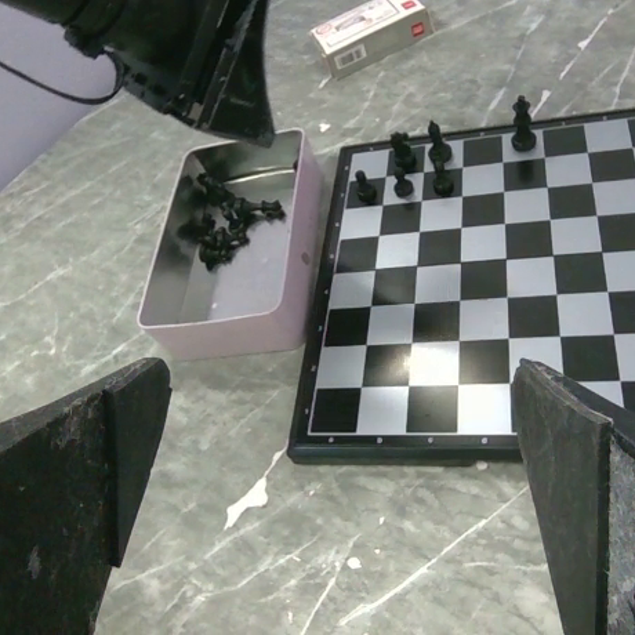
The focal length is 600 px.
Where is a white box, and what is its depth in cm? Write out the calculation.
Pixel: (385, 24)
Endpoints: (322, 55), (424, 6)
Apparent size = sqrt((424 - 322)^2 + (55 - 6)^2) = 113 px
Actual size ≈ 11.3 cm
Depth = focal length * actual size / apparent size = 600 * 11.3 / 113 = 60.0 cm
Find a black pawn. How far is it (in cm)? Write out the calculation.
Pixel: (523, 141)
Endpoints: (523, 97), (523, 151)
Apparent size = 151 - 97 = 54 px
Actual size ≈ 4.3 cm
Depth = focal length * actual size / apparent size = 600 * 4.3 / 54 = 47.8 cm
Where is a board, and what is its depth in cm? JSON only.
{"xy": [559, 268], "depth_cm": 40.3}
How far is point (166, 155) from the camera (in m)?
0.629
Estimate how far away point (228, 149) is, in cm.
53.3
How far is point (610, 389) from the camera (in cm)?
34.8
